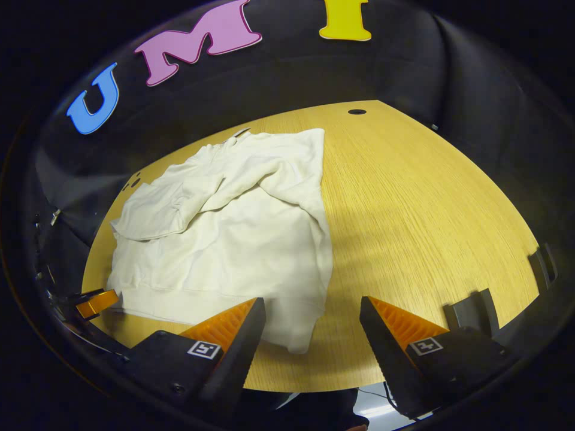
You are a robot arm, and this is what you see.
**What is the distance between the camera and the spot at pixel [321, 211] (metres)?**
Approx. 0.238 m.

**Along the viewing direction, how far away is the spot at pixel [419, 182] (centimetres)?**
Approx. 23.6 cm.

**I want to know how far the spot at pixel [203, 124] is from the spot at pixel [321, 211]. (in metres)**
Approx. 0.598 m.

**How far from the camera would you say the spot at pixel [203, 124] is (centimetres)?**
Approx. 56.7 cm.

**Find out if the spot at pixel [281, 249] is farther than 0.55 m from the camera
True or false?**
False.

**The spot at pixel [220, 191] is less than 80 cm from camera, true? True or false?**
True.

